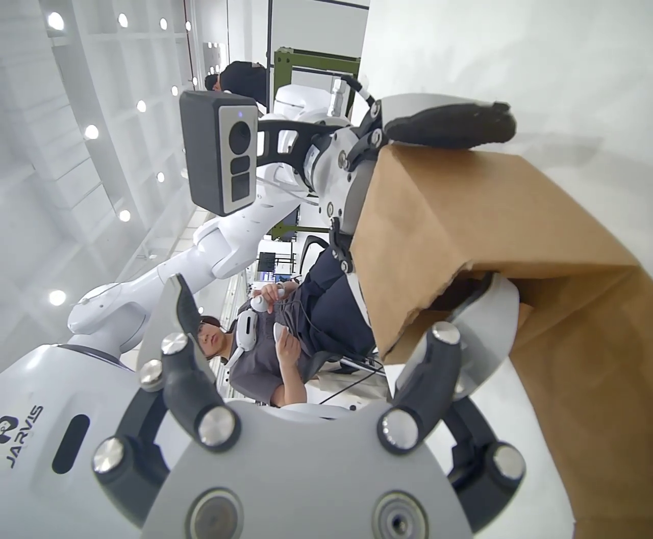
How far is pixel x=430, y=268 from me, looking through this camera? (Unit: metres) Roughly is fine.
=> 0.08 metres.
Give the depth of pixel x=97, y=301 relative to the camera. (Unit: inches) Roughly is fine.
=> 17 inches.
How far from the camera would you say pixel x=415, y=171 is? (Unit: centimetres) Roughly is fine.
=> 10 centimetres.
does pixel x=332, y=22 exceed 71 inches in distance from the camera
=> No.
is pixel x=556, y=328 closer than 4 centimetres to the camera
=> No.
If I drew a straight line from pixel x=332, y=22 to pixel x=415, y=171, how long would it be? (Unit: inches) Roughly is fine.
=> 60 inches.
